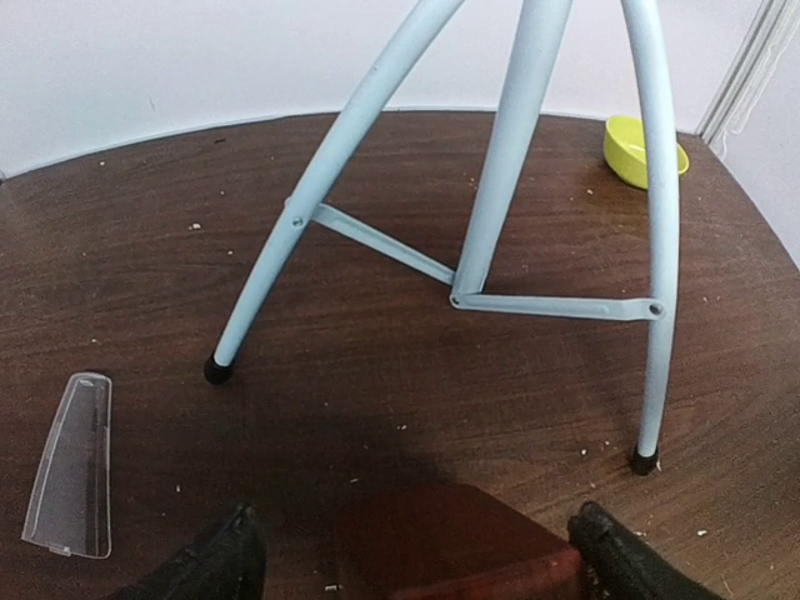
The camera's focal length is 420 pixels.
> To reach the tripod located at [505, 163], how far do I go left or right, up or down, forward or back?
right 4.3 centimetres, up 7.4 centimetres and forward 14.2 centimetres
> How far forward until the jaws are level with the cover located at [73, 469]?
9.3 centimetres
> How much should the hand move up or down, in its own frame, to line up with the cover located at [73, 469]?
down 11.1 centimetres
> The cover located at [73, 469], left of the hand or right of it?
left
